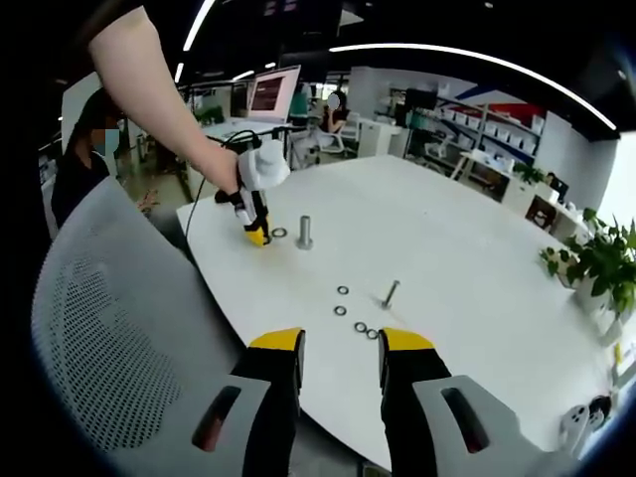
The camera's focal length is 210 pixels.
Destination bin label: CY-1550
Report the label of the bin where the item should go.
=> The item should go to the bin labelled CY-1550.
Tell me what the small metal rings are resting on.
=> The small metal rings are resting on the white tabletop.
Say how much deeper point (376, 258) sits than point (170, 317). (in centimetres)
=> 21.6 cm.
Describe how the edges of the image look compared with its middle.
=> The edges are darkened and curved by a wide-angle lens, while the middle is bright.
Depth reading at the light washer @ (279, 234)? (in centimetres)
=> 45.0 cm.
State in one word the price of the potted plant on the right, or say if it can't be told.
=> Unknown
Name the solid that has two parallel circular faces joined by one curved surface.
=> A cylinder
